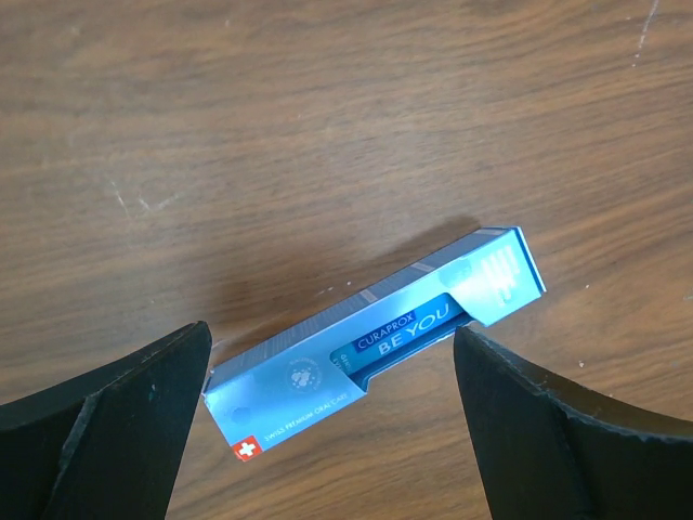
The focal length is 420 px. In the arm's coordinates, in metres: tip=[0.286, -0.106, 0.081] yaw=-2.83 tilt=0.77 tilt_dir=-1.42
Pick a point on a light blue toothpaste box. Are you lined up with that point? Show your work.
Light blue toothpaste box: pixel (297, 378)
Where the gripper would land, going straight down: (315, 300)
Offset right in the picture ≈ -0.010 m
Offset up in the picture ≈ -0.029 m
Picture right, in the arm's axes = (cos(yaw), sin(yaw)) = (cos(-2.83), sin(-2.83)) = (-0.952, -0.307)
Picture up, in the arm's axes = (-sin(yaw), cos(yaw)) = (0.307, -0.952)
Move = offset right × picture right + offset up × picture up = -0.010 × (-0.952, -0.307) + (-0.029) × (0.307, -0.952) = (0.001, 0.031) m
New position = tip + move = (0.286, -0.106) + (0.001, 0.031) = (0.287, -0.075) m
Distance to move = √(0.001² + 0.031²) = 0.031 m
Lined up (within 0.02 m)? 0.031 ≥ 0.02, so no
